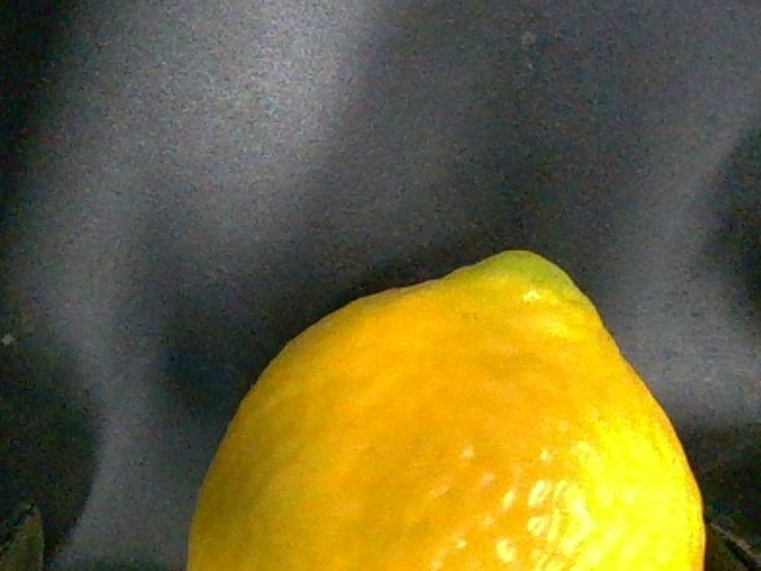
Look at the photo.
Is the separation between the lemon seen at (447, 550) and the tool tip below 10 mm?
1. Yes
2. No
2. No
